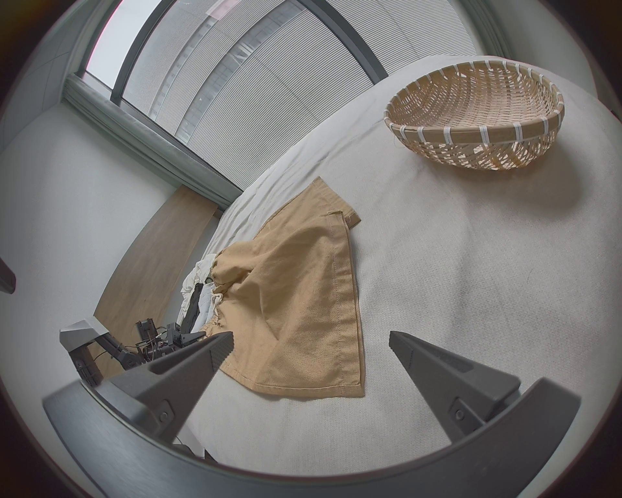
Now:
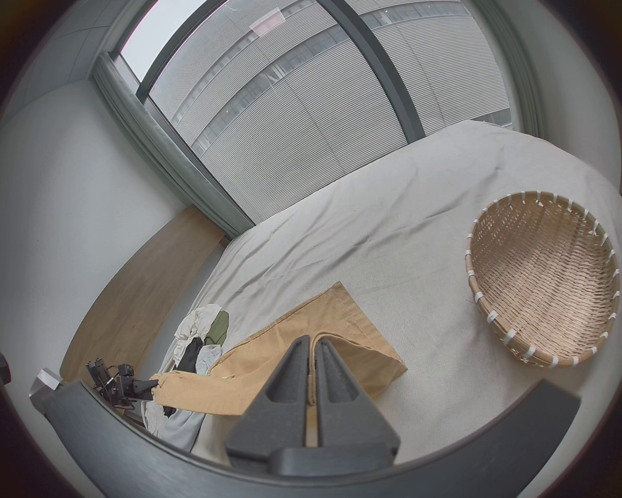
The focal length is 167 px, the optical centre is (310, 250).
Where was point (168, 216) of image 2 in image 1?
[161, 199]
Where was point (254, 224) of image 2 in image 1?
[242, 190]
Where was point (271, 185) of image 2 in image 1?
[251, 150]
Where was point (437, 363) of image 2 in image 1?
[383, 203]
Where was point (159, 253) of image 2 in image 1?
[159, 232]
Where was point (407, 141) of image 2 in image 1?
[373, 86]
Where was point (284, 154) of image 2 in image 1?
[258, 117]
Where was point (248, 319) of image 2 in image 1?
hidden
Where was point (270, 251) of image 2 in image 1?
[256, 199]
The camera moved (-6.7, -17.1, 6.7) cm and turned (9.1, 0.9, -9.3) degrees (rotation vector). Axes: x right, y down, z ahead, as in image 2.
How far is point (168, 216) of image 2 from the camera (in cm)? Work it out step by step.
In image 1: (161, 199)
Lens distortion: too large to triangulate
Depth: about 104.8 cm
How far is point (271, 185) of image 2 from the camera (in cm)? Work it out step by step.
In image 1: (251, 150)
Lens distortion: too large to triangulate
Depth: about 119.7 cm
